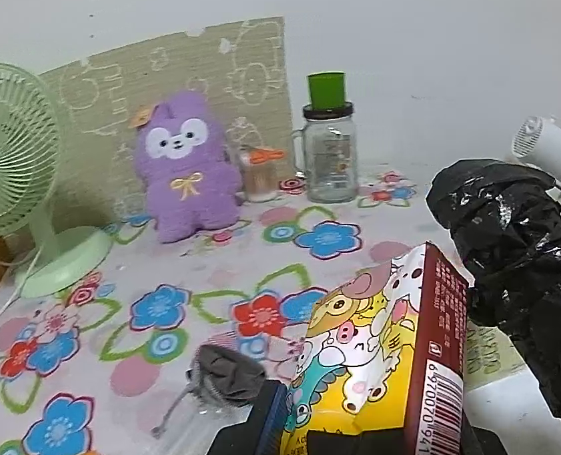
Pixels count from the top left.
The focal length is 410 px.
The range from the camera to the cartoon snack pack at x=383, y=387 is 84 mm.
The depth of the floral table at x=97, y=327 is 427 mm.
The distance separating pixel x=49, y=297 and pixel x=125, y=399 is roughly 261 mm.
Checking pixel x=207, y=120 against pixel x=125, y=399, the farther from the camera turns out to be pixel x=207, y=120.
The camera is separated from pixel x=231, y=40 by 612 mm.
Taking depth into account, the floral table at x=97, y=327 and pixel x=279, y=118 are 440 mm apart.
